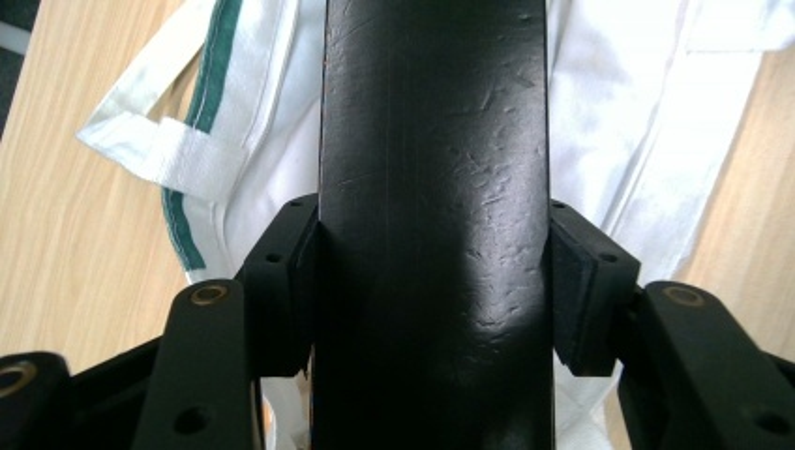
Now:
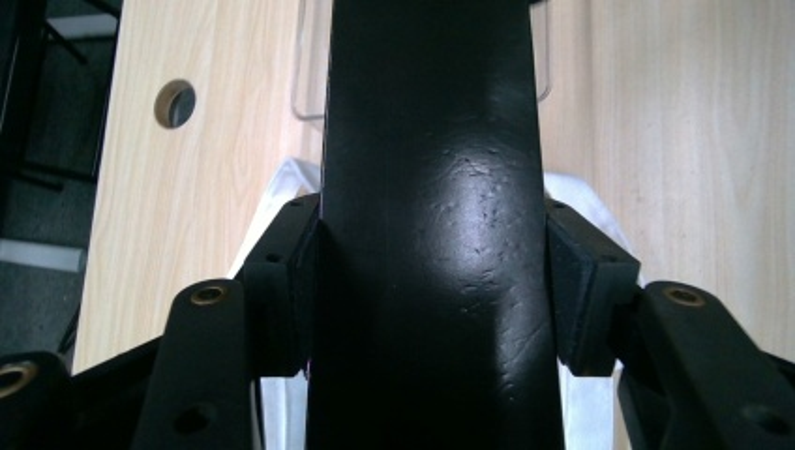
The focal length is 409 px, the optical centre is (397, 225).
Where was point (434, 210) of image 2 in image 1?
moved
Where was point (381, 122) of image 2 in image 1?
moved
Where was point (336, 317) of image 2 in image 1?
moved
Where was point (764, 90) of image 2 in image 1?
out of view
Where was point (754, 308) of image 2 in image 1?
out of view
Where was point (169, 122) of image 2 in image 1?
out of view
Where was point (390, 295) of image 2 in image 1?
moved
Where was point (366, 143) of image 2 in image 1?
moved
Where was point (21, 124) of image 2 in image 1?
out of view
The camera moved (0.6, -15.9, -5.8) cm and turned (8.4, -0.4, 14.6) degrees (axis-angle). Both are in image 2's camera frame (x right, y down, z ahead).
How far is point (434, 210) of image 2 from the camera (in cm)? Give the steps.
In image 1: it moved, so can't triangulate
Estimated depth ≈ 9.3 cm
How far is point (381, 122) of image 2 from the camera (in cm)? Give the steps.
In image 1: it moved, so can't triangulate
Estimated depth ≈ 9.5 cm
